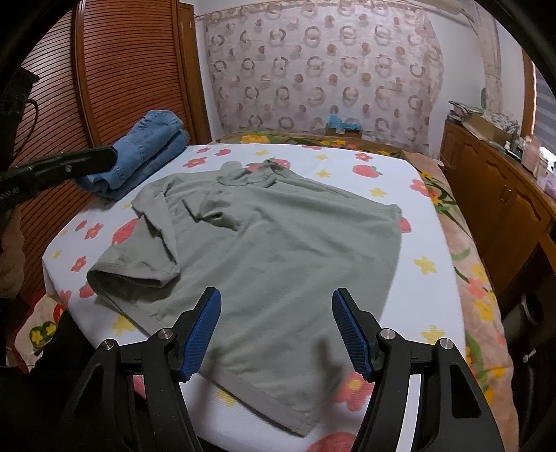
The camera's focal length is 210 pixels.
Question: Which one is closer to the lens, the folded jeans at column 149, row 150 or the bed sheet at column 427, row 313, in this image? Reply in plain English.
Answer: Of the folded jeans at column 149, row 150 and the bed sheet at column 427, row 313, nearest the camera position is the bed sheet.

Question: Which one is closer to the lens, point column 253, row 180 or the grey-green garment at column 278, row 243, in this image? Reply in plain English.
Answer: Of point column 253, row 180 and the grey-green garment at column 278, row 243, nearest the camera position is the grey-green garment at column 278, row 243.

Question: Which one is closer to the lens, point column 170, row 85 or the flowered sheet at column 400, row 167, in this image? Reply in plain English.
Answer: Of point column 170, row 85 and the flowered sheet at column 400, row 167, nearest the camera position is the flowered sheet at column 400, row 167.

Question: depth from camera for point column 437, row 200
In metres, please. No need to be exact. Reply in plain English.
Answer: Point column 437, row 200 has a depth from the camera of 0.72 m.

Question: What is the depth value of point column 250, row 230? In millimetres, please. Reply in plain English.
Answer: The depth of point column 250, row 230 is 230 mm.

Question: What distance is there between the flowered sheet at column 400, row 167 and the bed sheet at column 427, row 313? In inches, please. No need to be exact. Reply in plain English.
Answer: From the flowered sheet at column 400, row 167 to the bed sheet at column 427, row 313 it is 11 in.

